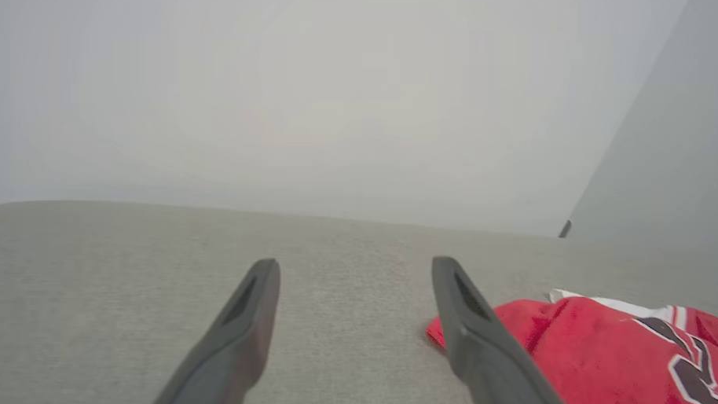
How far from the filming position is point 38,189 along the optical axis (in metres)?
0.567

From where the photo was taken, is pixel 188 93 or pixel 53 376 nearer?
pixel 53 376

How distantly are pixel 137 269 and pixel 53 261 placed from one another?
7.3cm

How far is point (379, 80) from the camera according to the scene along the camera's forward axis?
1.805 ft

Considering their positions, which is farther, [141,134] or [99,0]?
[141,134]

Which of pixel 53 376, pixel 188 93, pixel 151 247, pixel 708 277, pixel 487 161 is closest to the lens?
pixel 53 376

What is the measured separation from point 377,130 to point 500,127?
0.661 feet

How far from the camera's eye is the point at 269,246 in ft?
1.225

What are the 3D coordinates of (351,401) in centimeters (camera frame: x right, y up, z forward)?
(-0.5, -12.6, 24.2)

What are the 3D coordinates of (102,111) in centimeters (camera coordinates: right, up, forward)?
(-35.1, 12.4, 52.2)

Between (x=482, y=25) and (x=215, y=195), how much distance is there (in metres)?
0.467

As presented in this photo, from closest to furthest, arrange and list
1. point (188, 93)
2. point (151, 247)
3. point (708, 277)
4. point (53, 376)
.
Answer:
point (53, 376) → point (151, 247) → point (708, 277) → point (188, 93)

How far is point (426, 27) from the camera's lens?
51.6 centimetres

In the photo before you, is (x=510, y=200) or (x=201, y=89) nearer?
(x=201, y=89)

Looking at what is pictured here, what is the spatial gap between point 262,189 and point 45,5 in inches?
13.87

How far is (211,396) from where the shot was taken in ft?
0.211

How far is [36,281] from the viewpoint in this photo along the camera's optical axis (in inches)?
11.82

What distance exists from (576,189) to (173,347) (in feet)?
2.326

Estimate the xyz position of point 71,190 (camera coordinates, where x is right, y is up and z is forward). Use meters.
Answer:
(-0.437, 0.017, 0.577)

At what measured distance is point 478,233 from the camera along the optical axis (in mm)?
440

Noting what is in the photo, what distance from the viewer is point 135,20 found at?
18.35 inches

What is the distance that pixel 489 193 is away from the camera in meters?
0.690

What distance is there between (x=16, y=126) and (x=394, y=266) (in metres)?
0.552
